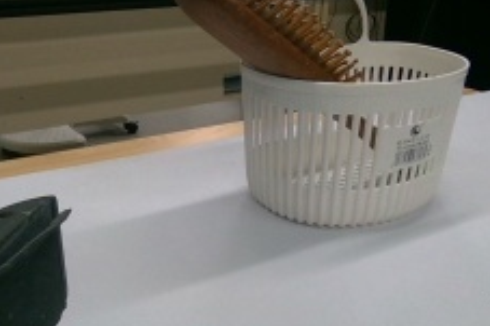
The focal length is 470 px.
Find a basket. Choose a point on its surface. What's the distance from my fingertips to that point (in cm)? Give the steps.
Where the fingertips would meet: at (269, 216), depth ≈ 11.4 cm
Basket: at (348, 141), depth ≈ 28.3 cm
Ahead = object depth − fingertip depth = 28.3 − 11.4 = 16.9 cm
Right of the fingertips ≈ 6.2 cm
Down from the fingertips ≈ -3.4 cm
Total distance = √(ahead² + right² + down²) = √(16.9² + 6.2² + (-3.4)²) = 18.3 cm
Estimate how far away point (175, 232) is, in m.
0.316
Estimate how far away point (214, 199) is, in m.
0.357
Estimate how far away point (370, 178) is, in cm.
29.7
